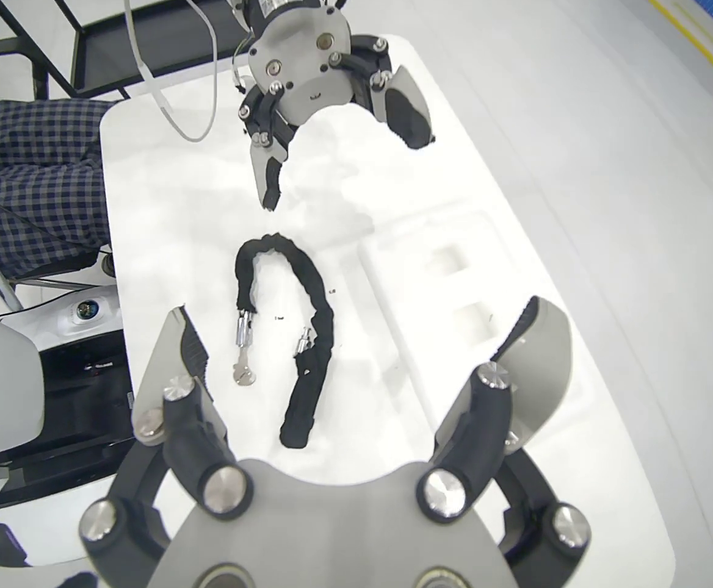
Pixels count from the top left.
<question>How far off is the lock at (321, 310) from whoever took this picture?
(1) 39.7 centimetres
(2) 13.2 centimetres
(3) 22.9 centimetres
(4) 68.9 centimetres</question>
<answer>(1) 39.7 centimetres</answer>
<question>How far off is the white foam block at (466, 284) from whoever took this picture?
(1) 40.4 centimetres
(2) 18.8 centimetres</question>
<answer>(1) 40.4 centimetres</answer>
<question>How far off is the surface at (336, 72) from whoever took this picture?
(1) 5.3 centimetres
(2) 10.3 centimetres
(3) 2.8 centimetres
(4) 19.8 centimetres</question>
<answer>(4) 19.8 centimetres</answer>
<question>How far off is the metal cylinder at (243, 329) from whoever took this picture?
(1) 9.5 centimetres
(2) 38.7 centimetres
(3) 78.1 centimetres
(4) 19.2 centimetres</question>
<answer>(2) 38.7 centimetres</answer>
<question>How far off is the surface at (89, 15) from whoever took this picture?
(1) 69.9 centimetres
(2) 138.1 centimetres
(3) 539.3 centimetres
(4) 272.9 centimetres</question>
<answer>(2) 138.1 centimetres</answer>
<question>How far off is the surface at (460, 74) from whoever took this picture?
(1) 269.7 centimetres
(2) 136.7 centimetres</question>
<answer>(2) 136.7 centimetres</answer>
